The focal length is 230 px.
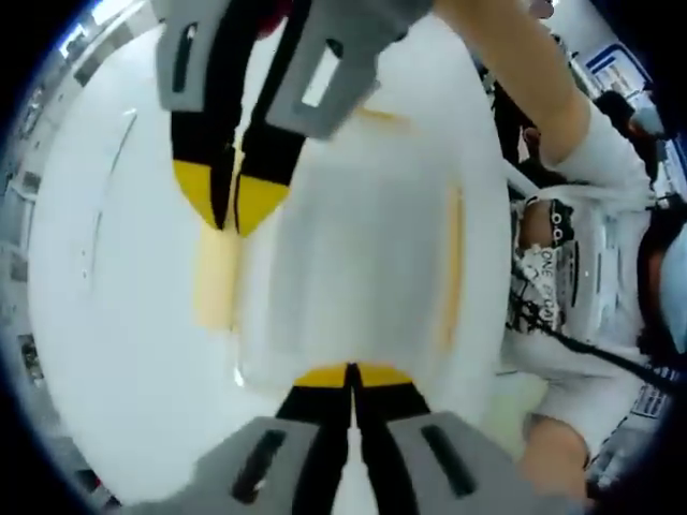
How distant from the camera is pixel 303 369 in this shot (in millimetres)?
184

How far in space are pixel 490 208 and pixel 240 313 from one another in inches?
11.19

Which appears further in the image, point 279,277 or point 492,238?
point 492,238

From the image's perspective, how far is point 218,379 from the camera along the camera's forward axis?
0.171 metres

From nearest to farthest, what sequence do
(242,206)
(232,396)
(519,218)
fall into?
(242,206), (232,396), (519,218)

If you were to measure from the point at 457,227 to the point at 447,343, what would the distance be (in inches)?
4.69

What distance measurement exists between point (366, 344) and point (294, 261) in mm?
98

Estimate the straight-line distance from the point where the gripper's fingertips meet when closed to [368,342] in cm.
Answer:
7.6

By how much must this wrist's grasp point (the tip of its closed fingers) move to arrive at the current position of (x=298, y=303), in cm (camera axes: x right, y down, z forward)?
(-4.0, -1.1, 6.4)

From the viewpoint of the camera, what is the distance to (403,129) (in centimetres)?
21.7

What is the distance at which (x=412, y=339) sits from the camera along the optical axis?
198mm

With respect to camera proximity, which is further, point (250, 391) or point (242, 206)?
point (250, 391)

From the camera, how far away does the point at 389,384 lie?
8.0cm

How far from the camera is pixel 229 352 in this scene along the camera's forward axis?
0.176 metres

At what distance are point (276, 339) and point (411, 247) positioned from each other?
0.148m

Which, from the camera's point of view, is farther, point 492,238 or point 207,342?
point 492,238

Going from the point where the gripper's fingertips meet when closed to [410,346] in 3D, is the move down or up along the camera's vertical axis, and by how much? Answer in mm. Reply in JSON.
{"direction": "down", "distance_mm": 33}

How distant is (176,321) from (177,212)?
4.29 inches

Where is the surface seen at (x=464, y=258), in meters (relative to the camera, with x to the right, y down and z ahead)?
(0.119, 0.001, 0.212)

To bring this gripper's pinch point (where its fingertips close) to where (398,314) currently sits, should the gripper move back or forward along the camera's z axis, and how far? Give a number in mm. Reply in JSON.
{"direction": "forward", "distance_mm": 74}

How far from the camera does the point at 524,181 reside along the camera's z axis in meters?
0.423

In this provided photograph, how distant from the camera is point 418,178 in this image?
8.39 inches

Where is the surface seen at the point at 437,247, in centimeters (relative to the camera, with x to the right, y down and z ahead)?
(8.6, -1.0, 20.9)

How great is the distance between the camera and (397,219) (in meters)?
0.206

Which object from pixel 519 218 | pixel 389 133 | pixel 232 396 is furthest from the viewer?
pixel 519 218

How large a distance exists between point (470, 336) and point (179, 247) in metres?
0.312

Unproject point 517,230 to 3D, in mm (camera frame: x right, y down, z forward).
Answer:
(251, -41, 266)
